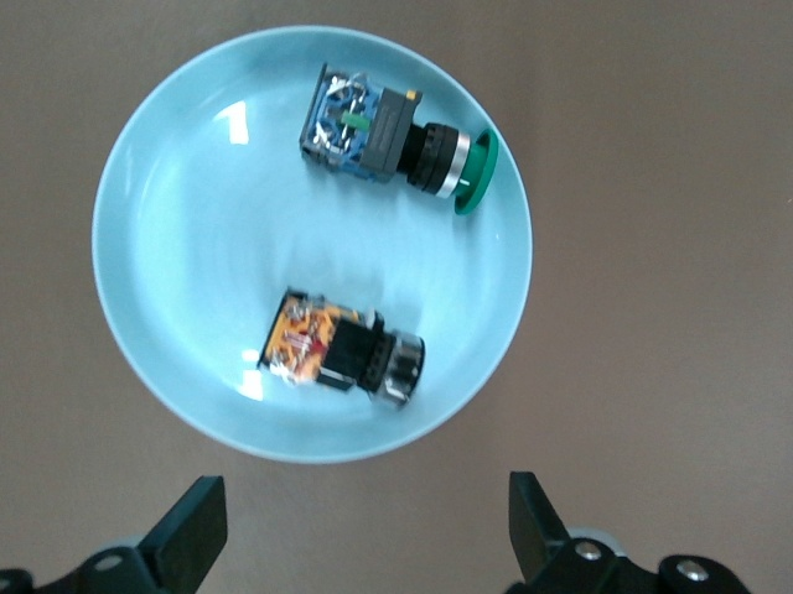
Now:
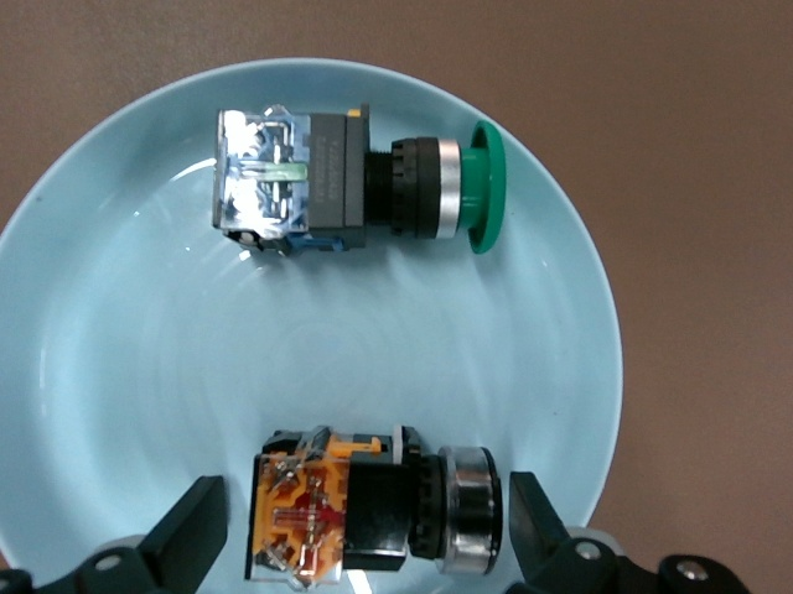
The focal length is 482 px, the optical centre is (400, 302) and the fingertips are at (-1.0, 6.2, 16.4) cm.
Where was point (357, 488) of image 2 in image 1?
[340, 335]
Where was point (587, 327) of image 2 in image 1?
[509, 284]
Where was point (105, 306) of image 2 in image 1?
[195, 164]
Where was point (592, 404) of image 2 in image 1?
[495, 332]
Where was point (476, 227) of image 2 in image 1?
[462, 196]
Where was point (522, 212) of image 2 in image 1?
[495, 196]
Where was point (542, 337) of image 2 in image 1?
[478, 281]
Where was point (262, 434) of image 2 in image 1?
[280, 285]
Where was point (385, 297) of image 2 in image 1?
[387, 221]
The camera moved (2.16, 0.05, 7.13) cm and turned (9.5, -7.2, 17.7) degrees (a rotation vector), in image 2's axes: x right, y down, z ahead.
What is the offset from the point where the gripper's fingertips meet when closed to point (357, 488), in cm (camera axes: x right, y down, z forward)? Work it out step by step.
Same point in image 1: (340, 335)
Lens distortion: small
Without the rotation = (340, 335) rotated by (-9.5, 7.2, -17.7) degrees = (425, 423)
Parallax in x = 425 − 357 = 68 px
Pixels from centre = 425 − 400 = 25 px
Depth = (focal length × move right − pixels from centre × move ahead) ÷ parallax = (482 × 2.16 − 25 × 7.13) ÷ 68 = (1041.12 − 178.25) ÷ 68 = 862.87 ÷ 68 = 12.7 cm
Right of the camera = (x − centre x) × depth ÷ focal length = (357 − 400) × 12.7 ÷ 482 = -1.1 cm
Down from the camera = (y − centre y) × depth ÷ focal length = (488 − 302) × 12.7 ÷ 482 = 4.9 cm
From the fingertips = (right, down, depth) − fingertips = (-1.1, 4.9, 12.7) − (-1.0, 6.2, 16.4) = (-0.1, -1.3, -3.7) cm
Would the fingertips close on that exact spot? maybe
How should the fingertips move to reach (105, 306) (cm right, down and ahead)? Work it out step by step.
Same point in image 1: (195, 164)
Lens distortion: small
Without the rotation = (195, 164) rotated by (-9.5, 7.2, -17.7) degrees = (248, 305)
Parallax in x = 248 − 105 = 143 px
Pixels from centre = 248 − 400 = -152 px
Depth = (focal length × move right − pixels from centre × move ahead) ÷ parallax = (482 × 2.16 − (-152) × 7.13) ÷ 143 = (1041.12 − (-1083.76)) ÷ 143 = 2124.88 ÷ 143 = 14.9 cm
Right of the camera = (x − centre x) × depth ÷ focal length = (105 − 400) × 14.9 ÷ 482 = -9.1 cm
Down from the camera = (y − centre y) × depth ÷ focal length = (306 − 302) × 14.9 ÷ 482 = 0.1 cm
From the fingertips = (right, down, depth) − fingertips = (-9.1, 0.1, 14.9) − (-1.0, 6.2, 16.4) = (-8.1, -6.1, -1.5) cm
Would the fingertips close on that exact spot? no
